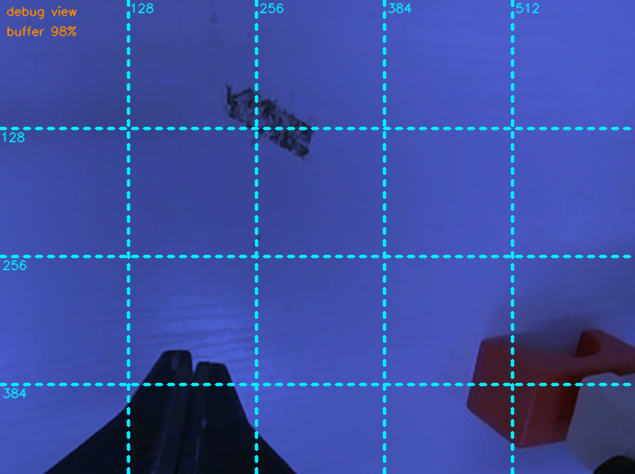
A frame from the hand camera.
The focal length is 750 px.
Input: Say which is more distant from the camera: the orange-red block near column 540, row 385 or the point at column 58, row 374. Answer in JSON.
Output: {"estimate": "orange-red block near column 540, row 385"}
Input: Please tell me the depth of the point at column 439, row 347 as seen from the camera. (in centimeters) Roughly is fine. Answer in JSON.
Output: {"estimate_cm": 28}
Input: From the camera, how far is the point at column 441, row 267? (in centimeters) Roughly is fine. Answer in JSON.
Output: {"estimate_cm": 27}
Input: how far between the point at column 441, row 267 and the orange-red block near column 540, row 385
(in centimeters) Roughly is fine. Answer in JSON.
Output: {"estimate_cm": 5}
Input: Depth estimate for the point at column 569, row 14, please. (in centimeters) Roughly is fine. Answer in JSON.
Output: {"estimate_cm": 26}
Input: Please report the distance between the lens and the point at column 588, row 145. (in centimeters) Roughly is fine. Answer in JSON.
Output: {"estimate_cm": 28}
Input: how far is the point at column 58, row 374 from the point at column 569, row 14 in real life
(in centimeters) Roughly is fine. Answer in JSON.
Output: {"estimate_cm": 20}
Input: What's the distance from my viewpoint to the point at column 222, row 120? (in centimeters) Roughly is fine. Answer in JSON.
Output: {"estimate_cm": 21}
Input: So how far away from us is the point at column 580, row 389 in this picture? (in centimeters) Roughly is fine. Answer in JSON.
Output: {"estimate_cm": 26}
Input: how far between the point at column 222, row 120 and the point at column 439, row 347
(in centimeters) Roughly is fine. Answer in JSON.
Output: {"estimate_cm": 12}
